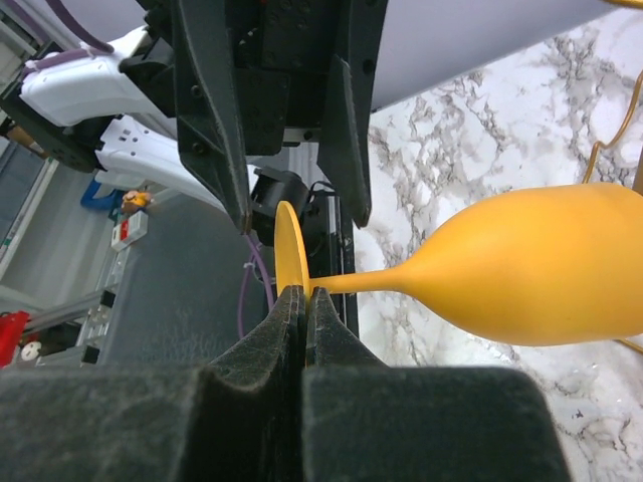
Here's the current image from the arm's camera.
> Quick one: the bowl @ (x=548, y=270) nearer the lens than the surface at (x=594, y=102)? Yes or no?
Yes.
> Quick one: the surface at (x=446, y=342) nearer the lens than the surface at (x=58, y=177)? Yes or no?
Yes.
> Quick one: the surface at (x=181, y=25) nearer the lens than the surface at (x=543, y=50)? Yes or no?
Yes.
> Quick one: the surface at (x=200, y=338) nearer the lens than the surface at (x=281, y=42)? Yes or no?
No.
